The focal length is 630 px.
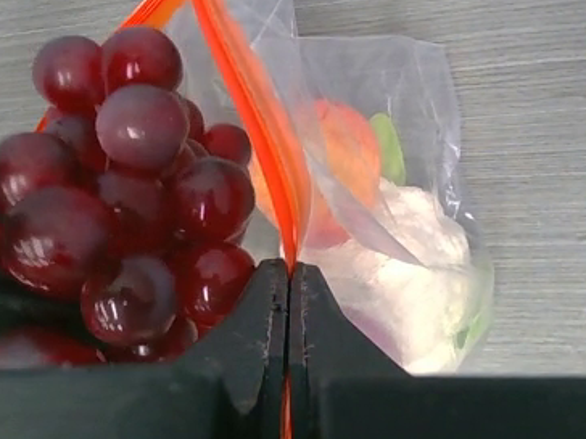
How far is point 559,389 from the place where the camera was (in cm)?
3.5

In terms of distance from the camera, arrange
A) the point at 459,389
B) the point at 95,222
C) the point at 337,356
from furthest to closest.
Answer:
1. the point at 95,222
2. the point at 337,356
3. the point at 459,389

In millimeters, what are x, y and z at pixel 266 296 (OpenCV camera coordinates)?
(-5, 14, 115)

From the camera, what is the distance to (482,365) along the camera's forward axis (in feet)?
1.235

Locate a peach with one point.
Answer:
[350,150]

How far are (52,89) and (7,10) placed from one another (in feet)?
1.142

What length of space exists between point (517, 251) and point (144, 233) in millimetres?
281

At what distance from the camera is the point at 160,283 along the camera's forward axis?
0.133 m

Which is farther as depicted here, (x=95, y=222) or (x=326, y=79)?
(x=326, y=79)

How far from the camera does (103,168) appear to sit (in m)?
0.147

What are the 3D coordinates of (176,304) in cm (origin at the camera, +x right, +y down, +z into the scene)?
(-2.5, 1.8, 13.6)

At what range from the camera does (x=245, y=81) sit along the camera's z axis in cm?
15.4

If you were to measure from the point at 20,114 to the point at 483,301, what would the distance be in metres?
0.340

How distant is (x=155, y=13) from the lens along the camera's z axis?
175 millimetres

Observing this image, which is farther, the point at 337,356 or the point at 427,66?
the point at 427,66

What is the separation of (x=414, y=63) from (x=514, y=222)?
0.111 m

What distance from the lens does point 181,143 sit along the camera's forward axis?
0.474 feet

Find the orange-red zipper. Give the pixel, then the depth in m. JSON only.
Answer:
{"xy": [248, 86], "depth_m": 0.154}

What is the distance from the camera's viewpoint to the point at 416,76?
0.372 m
